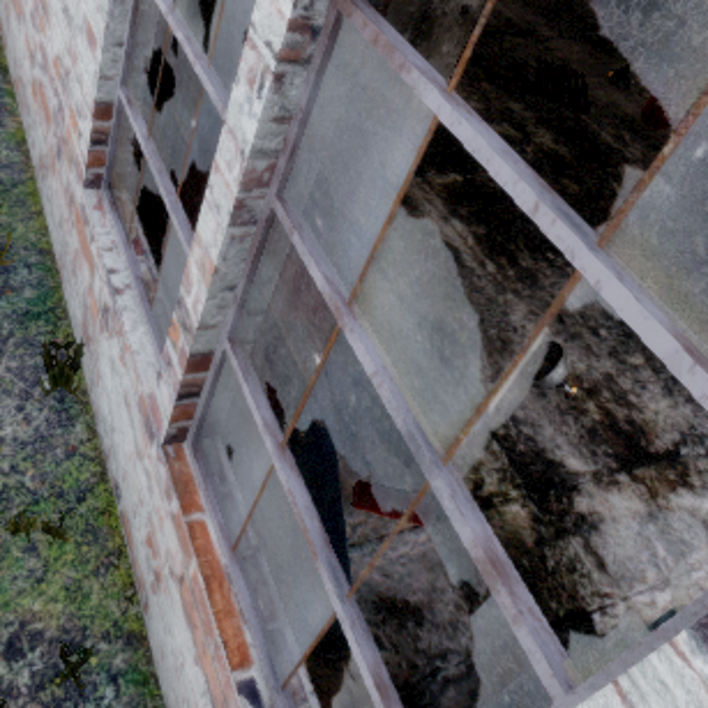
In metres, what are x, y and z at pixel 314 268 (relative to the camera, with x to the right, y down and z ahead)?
(-0.13, -0.29, 2.39)

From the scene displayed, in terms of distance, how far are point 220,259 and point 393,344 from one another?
3.50 meters

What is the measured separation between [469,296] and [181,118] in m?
3.05

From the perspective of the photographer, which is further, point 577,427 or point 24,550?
point 577,427

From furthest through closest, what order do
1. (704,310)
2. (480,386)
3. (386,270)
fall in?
1. (704,310)
2. (386,270)
3. (480,386)

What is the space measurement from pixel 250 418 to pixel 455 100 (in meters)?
3.70

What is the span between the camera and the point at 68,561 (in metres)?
4.27

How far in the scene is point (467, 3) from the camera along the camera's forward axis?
6087 millimetres

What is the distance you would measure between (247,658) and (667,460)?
4305 millimetres

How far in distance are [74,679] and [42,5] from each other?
15.3 ft

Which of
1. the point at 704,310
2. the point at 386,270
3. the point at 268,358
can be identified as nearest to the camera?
the point at 268,358

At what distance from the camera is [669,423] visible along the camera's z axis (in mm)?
6703

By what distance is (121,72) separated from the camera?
13.1 feet

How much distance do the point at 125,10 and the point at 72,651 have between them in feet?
11.2

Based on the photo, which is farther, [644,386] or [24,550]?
[644,386]

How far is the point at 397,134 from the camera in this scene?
699 centimetres

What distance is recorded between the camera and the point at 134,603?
428 centimetres

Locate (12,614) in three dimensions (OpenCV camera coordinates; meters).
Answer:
(-1.81, 1.33, 4.00)

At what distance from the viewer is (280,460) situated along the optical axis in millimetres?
2816

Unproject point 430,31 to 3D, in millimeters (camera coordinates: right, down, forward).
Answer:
(664, -2828, 6147)

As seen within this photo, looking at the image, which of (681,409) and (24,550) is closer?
(24,550)

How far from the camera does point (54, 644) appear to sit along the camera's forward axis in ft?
13.1

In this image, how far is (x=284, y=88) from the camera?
226 cm
